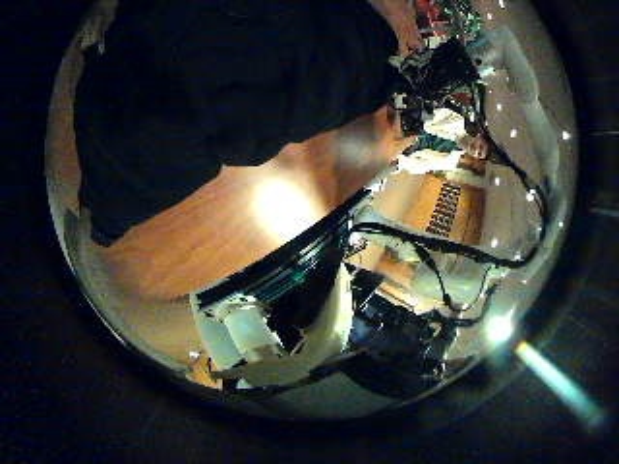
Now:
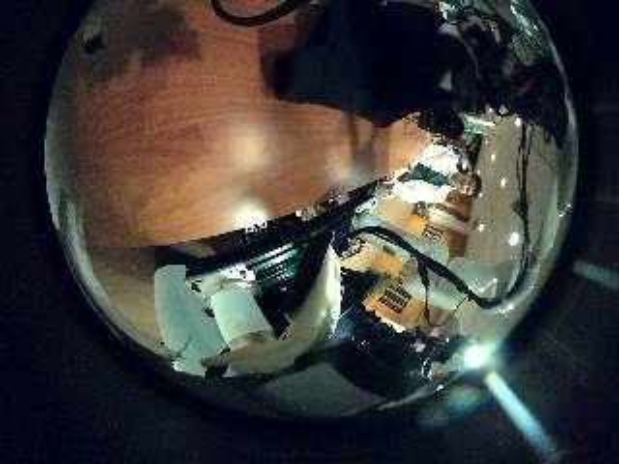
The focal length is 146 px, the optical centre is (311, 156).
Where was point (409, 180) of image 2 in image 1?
[415, 152]
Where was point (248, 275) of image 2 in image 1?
[249, 299]
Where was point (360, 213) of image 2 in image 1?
[357, 214]
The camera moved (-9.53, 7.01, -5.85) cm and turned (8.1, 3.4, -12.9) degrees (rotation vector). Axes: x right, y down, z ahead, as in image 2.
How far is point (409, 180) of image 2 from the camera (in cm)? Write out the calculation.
In image 1: (415, 152)
Lens distortion: too large to triangulate
Estimated depth ≈ 104.9 cm
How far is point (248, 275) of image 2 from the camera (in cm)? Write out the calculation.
In image 1: (249, 299)
Lens distortion: too large to triangulate
Estimated depth ≈ 23.1 cm
